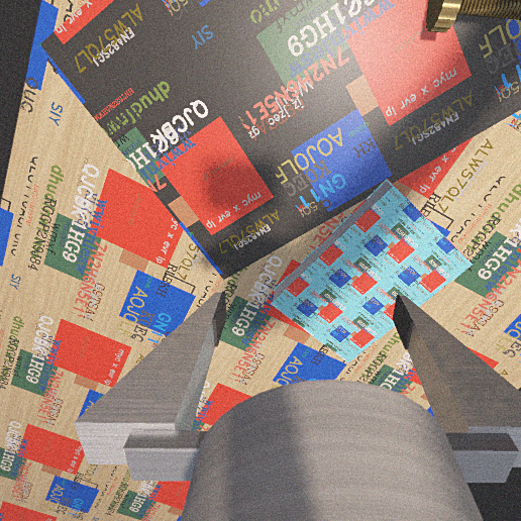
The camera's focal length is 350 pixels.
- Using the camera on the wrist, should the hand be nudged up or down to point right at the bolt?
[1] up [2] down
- 1
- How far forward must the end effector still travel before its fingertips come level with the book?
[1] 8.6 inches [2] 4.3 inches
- 1
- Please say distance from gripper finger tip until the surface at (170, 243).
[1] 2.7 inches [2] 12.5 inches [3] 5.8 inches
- 2
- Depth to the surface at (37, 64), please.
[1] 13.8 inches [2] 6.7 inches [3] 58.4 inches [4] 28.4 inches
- 1
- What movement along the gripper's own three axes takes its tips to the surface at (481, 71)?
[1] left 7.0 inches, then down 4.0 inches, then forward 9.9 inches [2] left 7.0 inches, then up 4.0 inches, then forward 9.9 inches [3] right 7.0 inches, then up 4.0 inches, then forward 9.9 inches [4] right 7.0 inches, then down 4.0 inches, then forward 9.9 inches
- 3
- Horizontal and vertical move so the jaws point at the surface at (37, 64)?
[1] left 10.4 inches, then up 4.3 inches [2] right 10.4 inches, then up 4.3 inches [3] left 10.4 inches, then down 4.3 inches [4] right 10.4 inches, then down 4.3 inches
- 1
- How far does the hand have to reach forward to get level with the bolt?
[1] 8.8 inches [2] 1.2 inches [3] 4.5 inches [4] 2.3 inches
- 1
